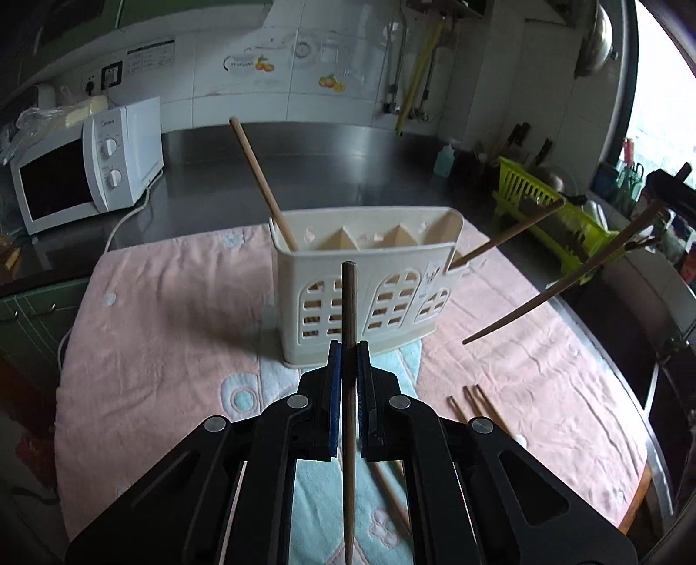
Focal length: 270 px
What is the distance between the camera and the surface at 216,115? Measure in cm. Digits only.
68.2
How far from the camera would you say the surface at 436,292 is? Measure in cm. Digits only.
26.3
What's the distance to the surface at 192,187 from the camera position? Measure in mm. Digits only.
570
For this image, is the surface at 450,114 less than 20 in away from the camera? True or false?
False.
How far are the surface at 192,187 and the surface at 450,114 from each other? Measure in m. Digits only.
1.004
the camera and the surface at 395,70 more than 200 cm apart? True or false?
False.
